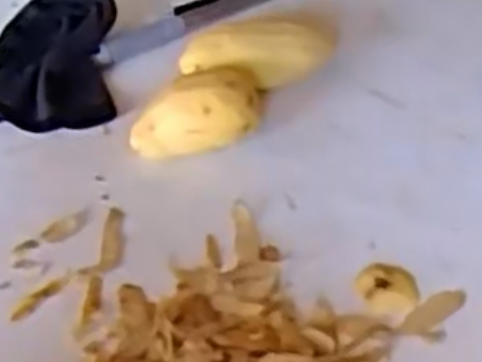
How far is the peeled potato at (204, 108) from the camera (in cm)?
80.6
